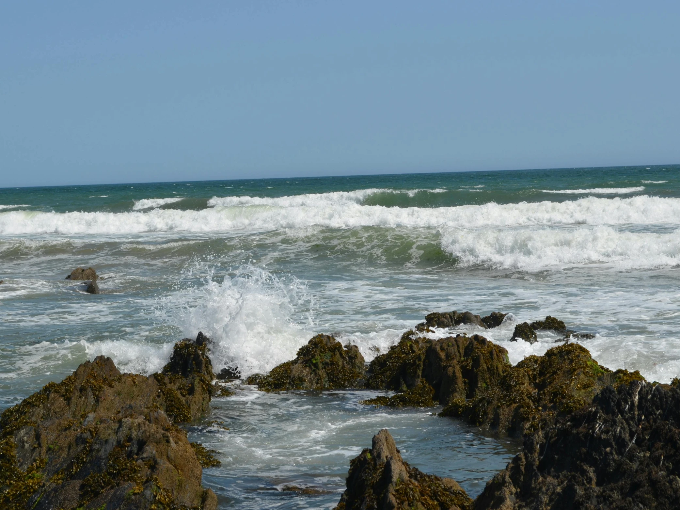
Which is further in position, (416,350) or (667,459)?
(416,350)

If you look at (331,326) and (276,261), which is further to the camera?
(276,261)

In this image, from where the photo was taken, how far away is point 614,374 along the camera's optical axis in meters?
13.3

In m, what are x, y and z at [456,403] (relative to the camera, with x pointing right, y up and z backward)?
(1.22, -1.55, -14.86)

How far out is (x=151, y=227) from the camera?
72760 millimetres

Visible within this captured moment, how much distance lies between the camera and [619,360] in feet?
57.9

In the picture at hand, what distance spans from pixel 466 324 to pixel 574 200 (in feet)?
188

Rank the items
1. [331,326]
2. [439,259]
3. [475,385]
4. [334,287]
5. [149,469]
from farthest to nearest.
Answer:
[439,259], [334,287], [331,326], [475,385], [149,469]

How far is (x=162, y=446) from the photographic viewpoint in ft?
31.9

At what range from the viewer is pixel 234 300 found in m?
21.2

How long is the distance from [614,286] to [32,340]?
1351 centimetres

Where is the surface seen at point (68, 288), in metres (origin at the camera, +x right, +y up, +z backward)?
(-6.62, -0.81, -34.54)

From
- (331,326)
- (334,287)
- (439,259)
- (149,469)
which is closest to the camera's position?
(149,469)

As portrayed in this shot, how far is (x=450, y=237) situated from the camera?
4467 centimetres

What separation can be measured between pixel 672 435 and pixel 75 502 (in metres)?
4.37

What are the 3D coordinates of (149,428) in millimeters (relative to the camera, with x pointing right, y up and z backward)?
(-1346, -1222, -10023)

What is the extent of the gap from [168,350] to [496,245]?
77.9 ft

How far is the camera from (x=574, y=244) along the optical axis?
135 ft

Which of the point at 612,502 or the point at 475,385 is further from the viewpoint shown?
the point at 475,385

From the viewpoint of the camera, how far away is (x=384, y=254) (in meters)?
45.2

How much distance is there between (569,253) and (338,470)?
2933cm

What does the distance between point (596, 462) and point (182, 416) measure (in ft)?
27.9

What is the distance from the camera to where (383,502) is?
793 centimetres
